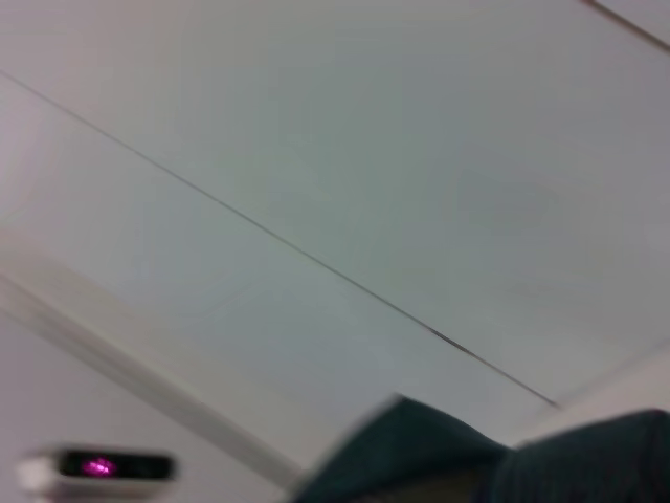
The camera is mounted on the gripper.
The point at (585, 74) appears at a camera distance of 37.3 cm.
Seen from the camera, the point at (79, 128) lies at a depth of 57.5 cm.
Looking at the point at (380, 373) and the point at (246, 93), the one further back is the point at (380, 373).
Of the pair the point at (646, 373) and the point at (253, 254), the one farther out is the point at (253, 254).
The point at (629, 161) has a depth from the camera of 39.7 cm.
